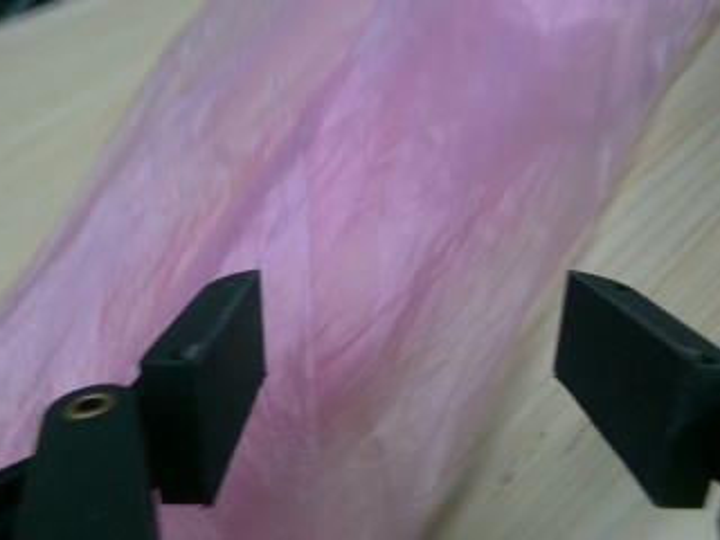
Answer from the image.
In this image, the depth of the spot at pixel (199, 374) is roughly 6.8cm.
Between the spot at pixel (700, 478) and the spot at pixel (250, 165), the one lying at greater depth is the spot at pixel (250, 165).
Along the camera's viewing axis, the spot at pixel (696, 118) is 18.3cm out.
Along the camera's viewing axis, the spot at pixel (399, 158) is 18.1cm out.
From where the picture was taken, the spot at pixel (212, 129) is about 19.9cm away.
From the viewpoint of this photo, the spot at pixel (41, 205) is 18.1cm away.
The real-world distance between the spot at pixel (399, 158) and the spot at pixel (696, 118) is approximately 11.5cm.
